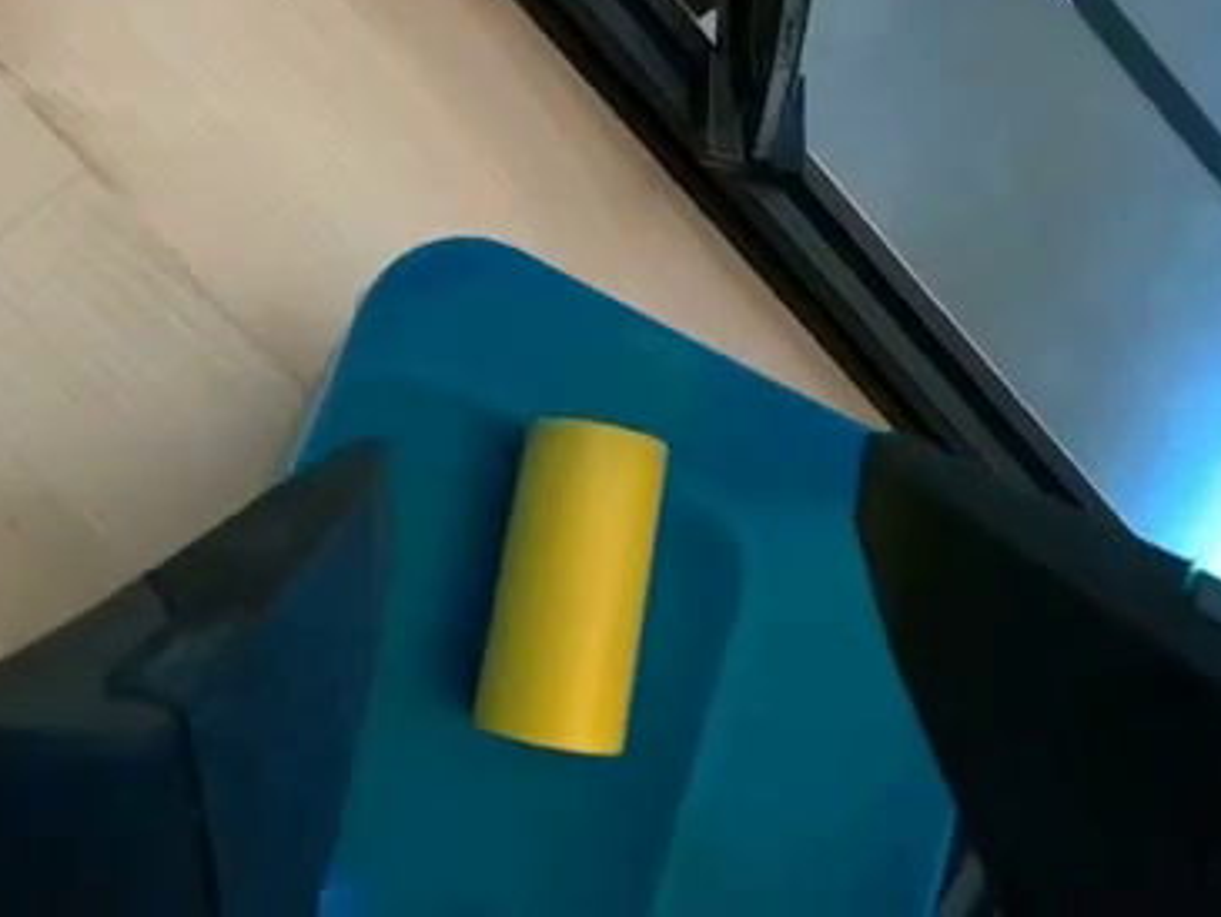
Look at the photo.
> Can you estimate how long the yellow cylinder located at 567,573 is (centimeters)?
6.4 cm.
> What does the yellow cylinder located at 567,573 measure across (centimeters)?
My estimate is 3.1 cm.
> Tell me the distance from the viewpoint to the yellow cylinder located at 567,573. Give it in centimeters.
The depth is 21.5 cm.
